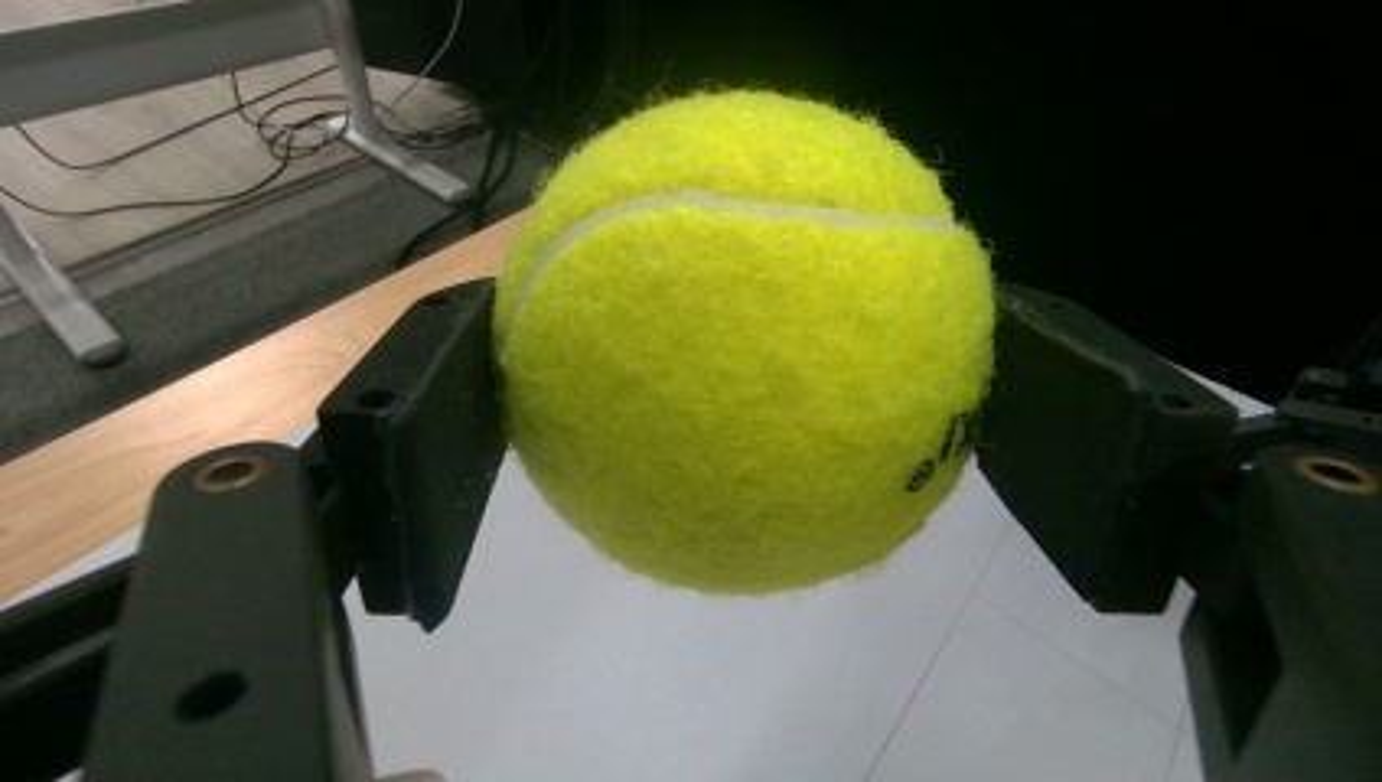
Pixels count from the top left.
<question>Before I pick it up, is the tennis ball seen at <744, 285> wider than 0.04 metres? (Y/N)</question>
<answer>Y</answer>
